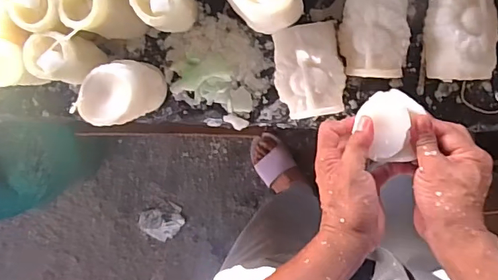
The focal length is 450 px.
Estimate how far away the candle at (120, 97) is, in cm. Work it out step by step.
Endpoints: (78, 93), (167, 93)
Actual size ≈ 10.2 cm
Size in the image = 167 - 78 = 89 px
Depth = focal length * actual size / size in the image = 450 * 10.2 / 89 = 51.6 cm
